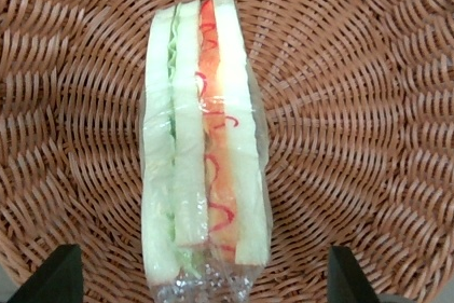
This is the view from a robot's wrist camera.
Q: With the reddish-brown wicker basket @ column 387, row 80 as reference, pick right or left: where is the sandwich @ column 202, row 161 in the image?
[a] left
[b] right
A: a
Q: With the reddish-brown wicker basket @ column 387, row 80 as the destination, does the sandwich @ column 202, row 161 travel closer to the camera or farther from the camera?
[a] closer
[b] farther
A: b
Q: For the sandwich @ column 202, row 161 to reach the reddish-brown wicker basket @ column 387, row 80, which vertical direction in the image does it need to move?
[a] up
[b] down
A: a
